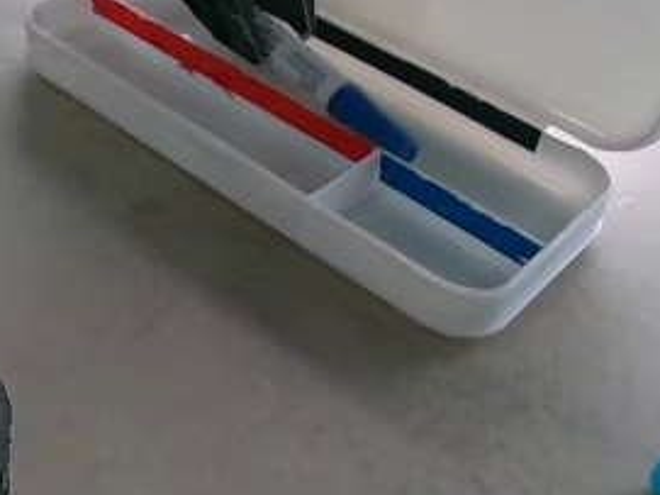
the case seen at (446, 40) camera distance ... 338 mm
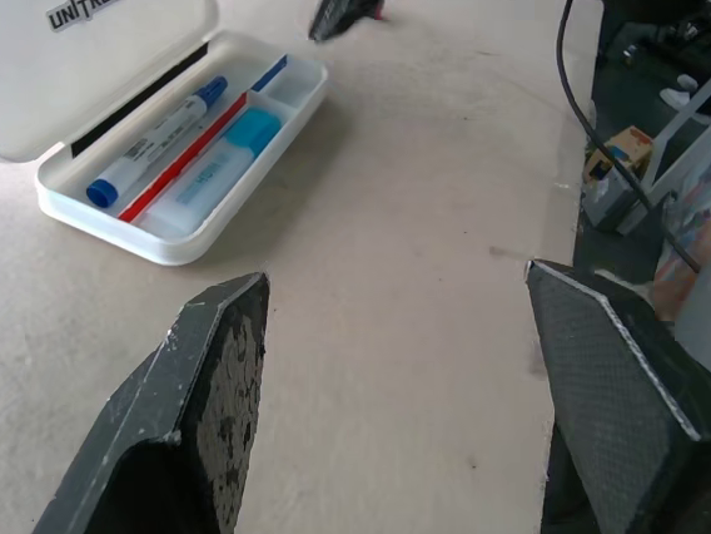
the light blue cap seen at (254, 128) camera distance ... 298 mm
